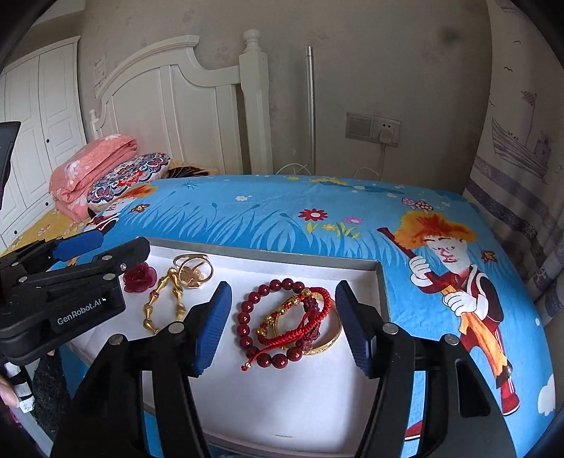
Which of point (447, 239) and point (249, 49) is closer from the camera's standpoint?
point (447, 239)

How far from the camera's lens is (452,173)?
0.545 metres

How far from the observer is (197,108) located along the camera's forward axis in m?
0.715

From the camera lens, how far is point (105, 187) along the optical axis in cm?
55.2

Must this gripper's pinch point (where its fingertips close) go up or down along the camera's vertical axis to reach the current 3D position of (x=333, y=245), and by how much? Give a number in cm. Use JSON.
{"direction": "up", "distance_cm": 2.1}

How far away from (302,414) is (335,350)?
0.195ft

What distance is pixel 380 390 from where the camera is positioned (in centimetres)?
4.7

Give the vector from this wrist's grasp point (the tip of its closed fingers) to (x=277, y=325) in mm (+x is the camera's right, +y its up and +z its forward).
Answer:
(-7, -42, 45)

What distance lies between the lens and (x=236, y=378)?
0.139 meters

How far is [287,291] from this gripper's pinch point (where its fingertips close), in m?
0.076

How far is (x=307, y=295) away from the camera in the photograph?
6.83 inches

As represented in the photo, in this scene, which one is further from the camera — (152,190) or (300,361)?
(152,190)

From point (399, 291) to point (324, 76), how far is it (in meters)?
0.648

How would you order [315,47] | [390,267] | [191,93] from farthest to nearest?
[191,93] > [315,47] > [390,267]

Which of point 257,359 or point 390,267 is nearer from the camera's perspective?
point 257,359

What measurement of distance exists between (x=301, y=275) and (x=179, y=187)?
323mm

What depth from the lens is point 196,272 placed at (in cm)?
21.7

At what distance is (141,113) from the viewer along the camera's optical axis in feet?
2.697

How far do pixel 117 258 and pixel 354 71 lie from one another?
71.5 centimetres

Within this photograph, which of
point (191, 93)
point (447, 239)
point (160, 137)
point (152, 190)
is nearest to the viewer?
point (447, 239)

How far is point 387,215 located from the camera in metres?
0.307

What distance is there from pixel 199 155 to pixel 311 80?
1.862ft

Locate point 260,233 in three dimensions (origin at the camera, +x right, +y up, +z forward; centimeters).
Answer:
(-3.1, 0.0, 28.6)

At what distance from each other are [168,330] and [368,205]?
1.078 feet

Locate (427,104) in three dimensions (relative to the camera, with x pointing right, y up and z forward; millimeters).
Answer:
(434, 390, 465)

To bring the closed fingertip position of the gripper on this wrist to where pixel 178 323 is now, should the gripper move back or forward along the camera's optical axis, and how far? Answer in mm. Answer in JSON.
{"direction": "back", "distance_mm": 54}

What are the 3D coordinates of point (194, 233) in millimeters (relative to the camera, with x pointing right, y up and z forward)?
(-127, -1, 294)
